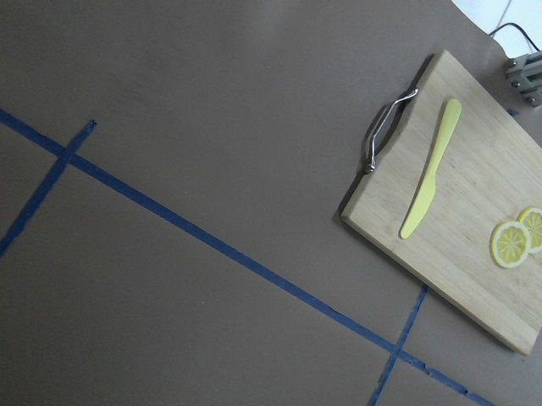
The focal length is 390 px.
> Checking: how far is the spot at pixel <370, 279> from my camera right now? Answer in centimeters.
That's 44.1 cm.
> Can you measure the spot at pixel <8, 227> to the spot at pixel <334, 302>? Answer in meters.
Straight line: 0.313 m.
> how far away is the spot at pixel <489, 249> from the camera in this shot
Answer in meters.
It's roughly 0.483 m from the lens.
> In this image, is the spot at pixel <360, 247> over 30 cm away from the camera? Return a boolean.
true
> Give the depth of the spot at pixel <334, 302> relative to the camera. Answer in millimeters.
The camera is 425 mm from the spot at pixel <334, 302>.
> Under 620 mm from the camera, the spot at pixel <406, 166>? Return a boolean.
true
